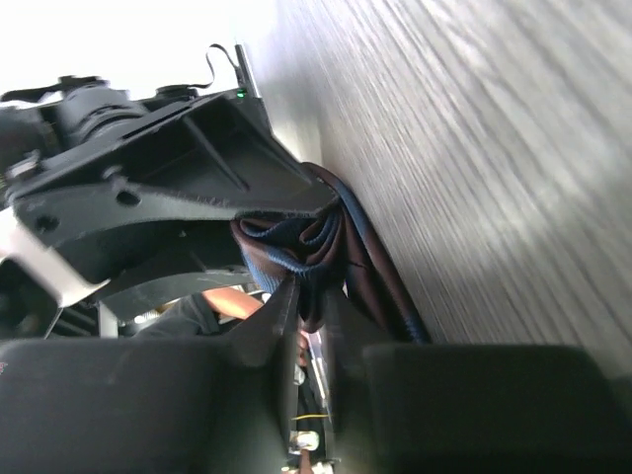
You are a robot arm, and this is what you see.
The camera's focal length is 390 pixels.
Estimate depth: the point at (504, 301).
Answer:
2.4 in
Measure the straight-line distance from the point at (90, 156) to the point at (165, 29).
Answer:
27.8 in
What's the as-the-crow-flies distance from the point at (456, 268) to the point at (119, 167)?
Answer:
5.5 in
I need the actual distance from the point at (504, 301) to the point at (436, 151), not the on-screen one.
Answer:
1.1 in
